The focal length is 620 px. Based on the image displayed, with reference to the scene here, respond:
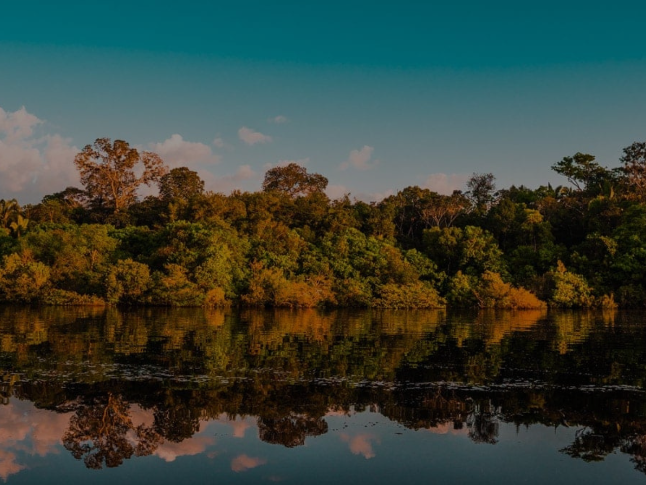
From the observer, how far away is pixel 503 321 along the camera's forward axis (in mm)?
39600

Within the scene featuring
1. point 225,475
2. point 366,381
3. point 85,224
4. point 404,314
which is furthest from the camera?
point 85,224

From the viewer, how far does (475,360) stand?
2116 cm

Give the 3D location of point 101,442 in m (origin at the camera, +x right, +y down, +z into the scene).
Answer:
(-3.91, 3.53, 10.72)

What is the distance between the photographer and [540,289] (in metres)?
56.5

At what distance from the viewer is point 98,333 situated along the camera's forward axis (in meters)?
26.9

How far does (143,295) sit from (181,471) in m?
43.0

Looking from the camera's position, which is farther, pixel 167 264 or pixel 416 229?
pixel 416 229

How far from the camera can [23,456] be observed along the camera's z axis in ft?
32.8

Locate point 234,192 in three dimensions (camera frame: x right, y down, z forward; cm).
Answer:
(-996, -559, 6934)

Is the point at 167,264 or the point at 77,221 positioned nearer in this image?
the point at 167,264

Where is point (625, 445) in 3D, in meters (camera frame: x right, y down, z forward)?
(5.45, 3.67, 11.53)

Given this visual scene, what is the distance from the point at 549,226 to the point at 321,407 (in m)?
56.5

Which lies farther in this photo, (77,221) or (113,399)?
(77,221)

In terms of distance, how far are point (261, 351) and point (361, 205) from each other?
51095mm

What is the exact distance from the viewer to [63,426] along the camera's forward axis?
11.5m

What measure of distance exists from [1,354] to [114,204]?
5614cm

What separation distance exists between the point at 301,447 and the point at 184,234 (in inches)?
1816

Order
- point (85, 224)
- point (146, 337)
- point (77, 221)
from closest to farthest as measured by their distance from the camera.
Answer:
point (146, 337) < point (85, 224) < point (77, 221)

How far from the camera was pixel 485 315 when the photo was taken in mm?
45191

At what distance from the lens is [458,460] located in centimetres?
1058

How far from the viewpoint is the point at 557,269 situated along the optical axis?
57.3m

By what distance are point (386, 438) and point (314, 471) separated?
2.15 metres
